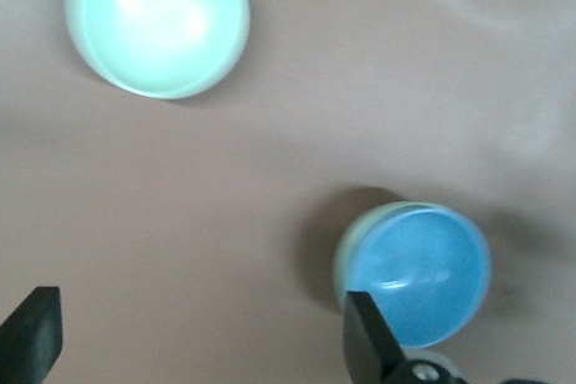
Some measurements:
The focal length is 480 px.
Checking: how far is the blue bowl @ (x=418, y=256) from my camera right now?
A: 149.2 cm
B: 82.2 cm
C: 45.3 cm

C

gripper has to go left to reach the blue bowl @ (x=418, y=256)?
A: Yes
B: No

B

